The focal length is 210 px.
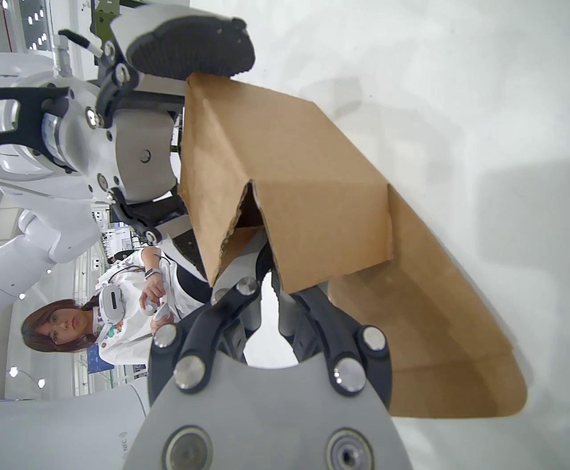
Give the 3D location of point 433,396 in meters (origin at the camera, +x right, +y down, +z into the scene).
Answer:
(0.078, 0.090, 0.099)

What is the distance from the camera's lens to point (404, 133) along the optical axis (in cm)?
10.0

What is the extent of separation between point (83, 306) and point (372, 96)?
121.7 cm

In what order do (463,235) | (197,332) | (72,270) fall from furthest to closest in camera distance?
(72,270)
(463,235)
(197,332)

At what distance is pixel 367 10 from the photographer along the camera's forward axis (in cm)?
10.3

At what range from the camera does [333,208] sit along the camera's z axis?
8.8 centimetres

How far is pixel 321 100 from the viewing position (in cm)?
13.7

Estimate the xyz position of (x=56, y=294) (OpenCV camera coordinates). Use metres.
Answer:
(-4.401, 1.443, 3.817)

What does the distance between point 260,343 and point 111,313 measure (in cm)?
82.9

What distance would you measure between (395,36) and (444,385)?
171mm

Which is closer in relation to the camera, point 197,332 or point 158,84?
point 197,332

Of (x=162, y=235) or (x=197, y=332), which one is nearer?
(x=197, y=332)

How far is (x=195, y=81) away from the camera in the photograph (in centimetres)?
9.3

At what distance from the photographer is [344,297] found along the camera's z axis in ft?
0.467

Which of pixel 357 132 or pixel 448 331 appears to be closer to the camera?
pixel 448 331

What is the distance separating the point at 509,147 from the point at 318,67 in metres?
0.113

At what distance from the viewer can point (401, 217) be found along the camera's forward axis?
0.102m

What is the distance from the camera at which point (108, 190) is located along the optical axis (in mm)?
124

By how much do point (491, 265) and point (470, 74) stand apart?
0.076 m

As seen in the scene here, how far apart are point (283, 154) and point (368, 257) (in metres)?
0.062

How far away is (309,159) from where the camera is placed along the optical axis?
0.091 meters

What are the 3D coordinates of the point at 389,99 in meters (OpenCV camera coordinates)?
(0.055, -0.061, 0.103)

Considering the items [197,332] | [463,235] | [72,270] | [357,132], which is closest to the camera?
[197,332]
